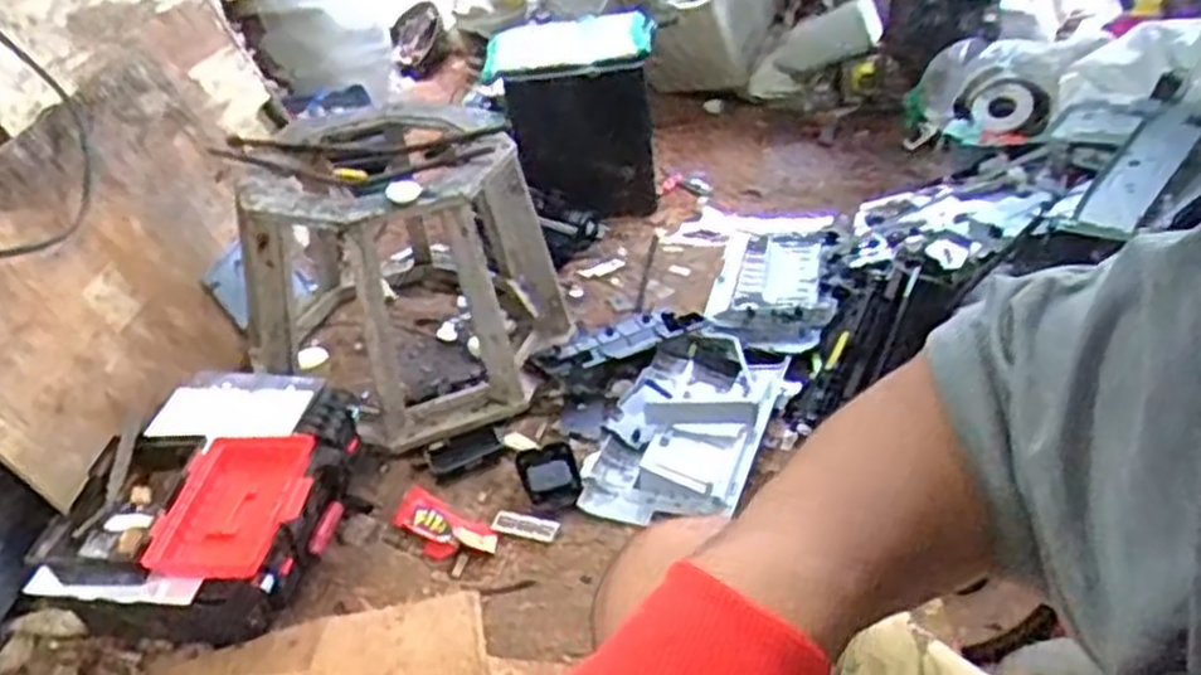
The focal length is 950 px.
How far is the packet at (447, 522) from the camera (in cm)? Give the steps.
Edges: (402, 499), (494, 553)
Real size ≈ 14.2 cm
Size in the image = sqrt((494 - 402)^2 + (553 - 499)^2) = 107 px
Distance from the camera = focal length * real size / size in the image = 950 * 14.2 / 107 = 126.1 cm
